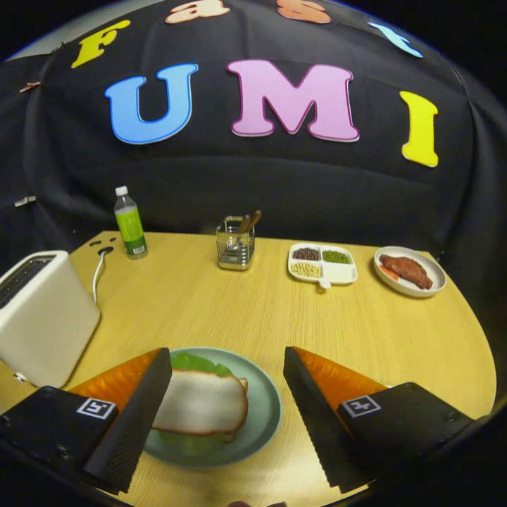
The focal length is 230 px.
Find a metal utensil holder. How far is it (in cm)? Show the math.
Position in the image: (236, 245)
Edge pixels: (216, 242), (254, 242)
Size in the image = 254 − 216 = 38 px
Actual size ≈ 8.5 cm
Distance from the camera = focal length × actual size / size in the image = 230 × 8.5 / 38 = 51.4 cm
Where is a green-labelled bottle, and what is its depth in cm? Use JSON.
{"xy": [130, 224], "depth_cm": 54.1}
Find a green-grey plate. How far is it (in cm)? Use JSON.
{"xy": [263, 412], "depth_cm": 21.2}
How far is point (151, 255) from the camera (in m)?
0.606
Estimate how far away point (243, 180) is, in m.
0.620
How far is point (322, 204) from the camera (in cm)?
61.7
